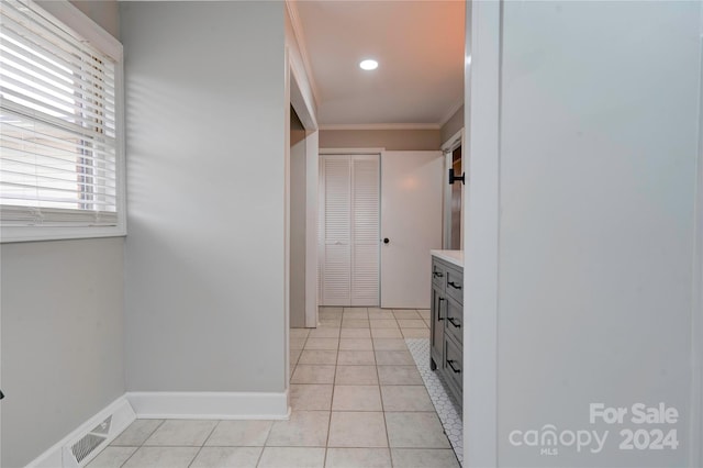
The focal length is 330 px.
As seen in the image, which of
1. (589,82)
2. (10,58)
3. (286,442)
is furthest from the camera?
(286,442)

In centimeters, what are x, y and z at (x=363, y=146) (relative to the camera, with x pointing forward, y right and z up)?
(452, 16, 119)

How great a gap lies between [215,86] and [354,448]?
204 centimetres

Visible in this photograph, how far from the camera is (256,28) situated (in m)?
1.83

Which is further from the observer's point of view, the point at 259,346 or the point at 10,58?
the point at 259,346

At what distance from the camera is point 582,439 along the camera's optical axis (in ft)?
3.46

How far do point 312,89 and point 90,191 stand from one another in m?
2.14

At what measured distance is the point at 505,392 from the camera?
1.06 meters

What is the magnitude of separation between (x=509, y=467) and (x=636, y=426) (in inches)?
16.3

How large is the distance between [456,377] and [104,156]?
2261 millimetres

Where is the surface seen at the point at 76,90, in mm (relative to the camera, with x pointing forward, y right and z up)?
(1567, -1300, 677)

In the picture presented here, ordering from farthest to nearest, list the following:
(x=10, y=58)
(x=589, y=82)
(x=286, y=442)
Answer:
1. (x=286, y=442)
2. (x=10, y=58)
3. (x=589, y=82)

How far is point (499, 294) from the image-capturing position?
105 cm

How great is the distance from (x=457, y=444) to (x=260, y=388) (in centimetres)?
108

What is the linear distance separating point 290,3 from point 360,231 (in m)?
2.93

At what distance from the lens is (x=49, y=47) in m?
1.43

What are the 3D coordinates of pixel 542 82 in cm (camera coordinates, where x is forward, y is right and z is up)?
(104, 60, 47)

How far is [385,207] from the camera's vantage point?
441 cm

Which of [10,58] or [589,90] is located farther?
[10,58]

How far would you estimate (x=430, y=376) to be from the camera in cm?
244

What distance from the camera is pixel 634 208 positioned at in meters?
1.04

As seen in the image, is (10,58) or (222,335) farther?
(222,335)

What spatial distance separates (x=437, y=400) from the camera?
2.08 meters
